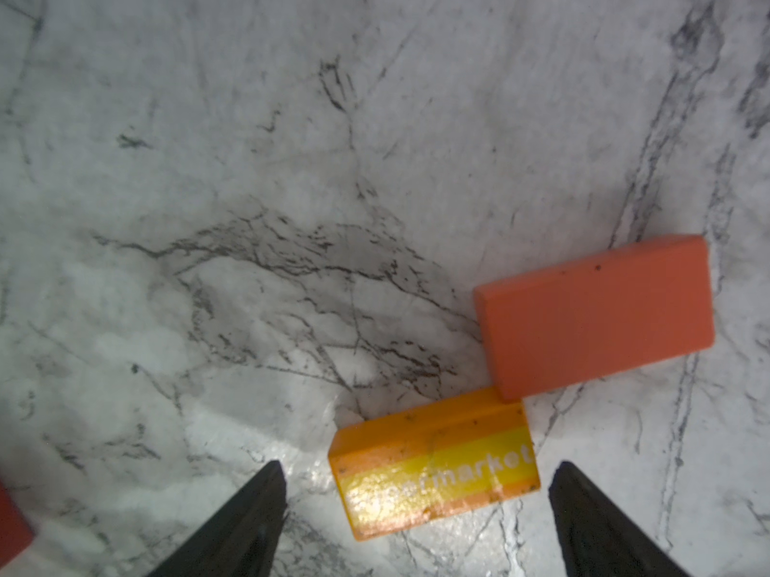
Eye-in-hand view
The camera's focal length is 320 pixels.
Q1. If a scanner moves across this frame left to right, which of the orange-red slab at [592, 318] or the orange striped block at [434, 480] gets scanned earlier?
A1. the orange striped block

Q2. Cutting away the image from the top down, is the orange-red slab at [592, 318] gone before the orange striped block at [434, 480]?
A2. yes

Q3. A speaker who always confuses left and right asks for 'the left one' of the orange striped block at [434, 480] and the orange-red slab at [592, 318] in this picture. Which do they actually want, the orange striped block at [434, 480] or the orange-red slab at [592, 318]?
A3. the orange-red slab

